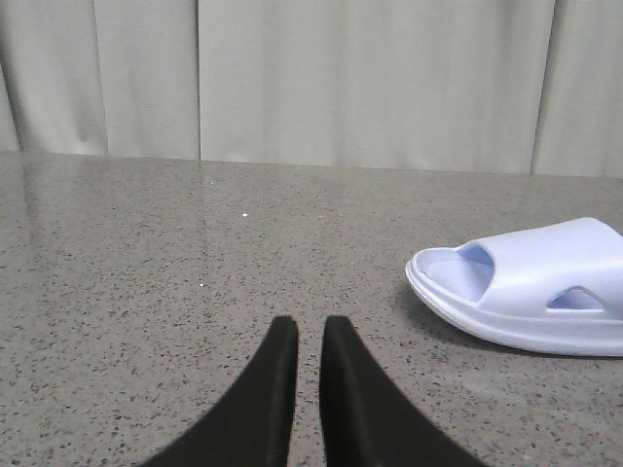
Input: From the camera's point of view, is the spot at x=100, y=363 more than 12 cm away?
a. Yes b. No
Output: a
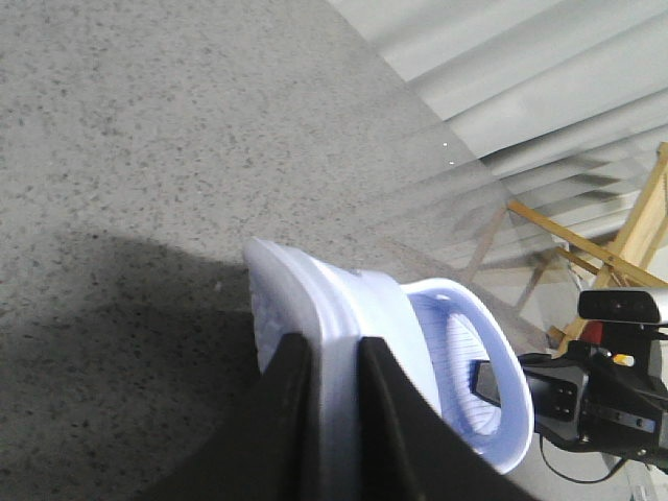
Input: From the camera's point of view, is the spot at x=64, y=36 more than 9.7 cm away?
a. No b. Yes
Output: b
